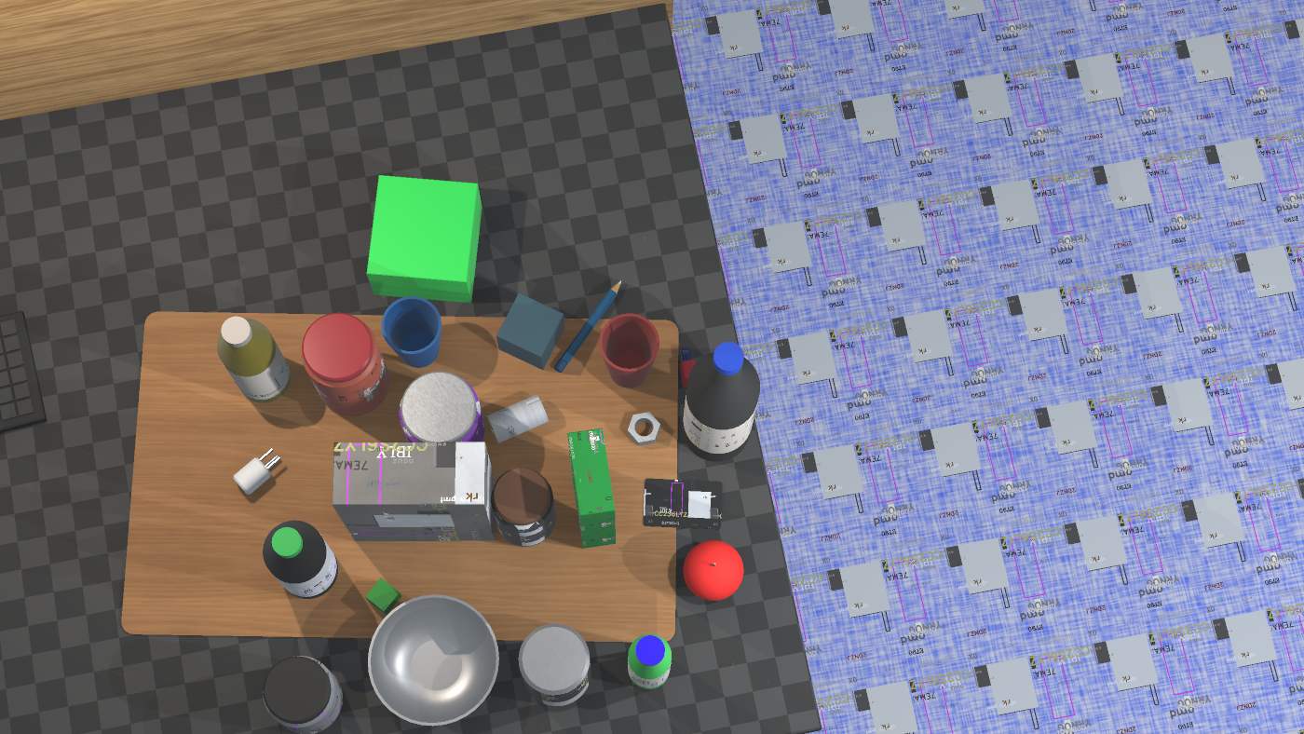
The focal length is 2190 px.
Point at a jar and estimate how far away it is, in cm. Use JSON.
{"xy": [302, 695], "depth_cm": 227.2}
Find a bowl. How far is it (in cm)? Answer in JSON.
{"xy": [433, 659], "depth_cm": 237.0}
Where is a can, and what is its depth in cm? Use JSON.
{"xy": [555, 664], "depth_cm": 226.5}
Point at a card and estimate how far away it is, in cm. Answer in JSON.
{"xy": [683, 503], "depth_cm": 242.3}
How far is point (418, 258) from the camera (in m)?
2.413
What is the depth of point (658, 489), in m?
2.427
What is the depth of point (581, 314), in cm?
248.2
